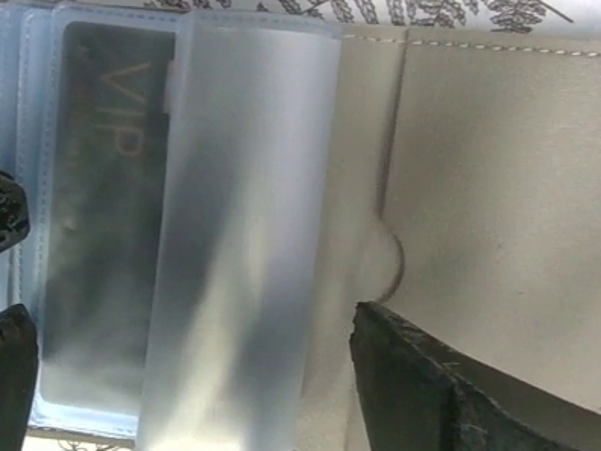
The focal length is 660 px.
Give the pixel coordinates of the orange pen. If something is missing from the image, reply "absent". absent
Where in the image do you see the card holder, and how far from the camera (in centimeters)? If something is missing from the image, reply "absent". (519,202), 16 centimetres
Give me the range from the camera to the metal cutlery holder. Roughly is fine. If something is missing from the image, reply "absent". absent
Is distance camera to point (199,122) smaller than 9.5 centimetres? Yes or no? No.
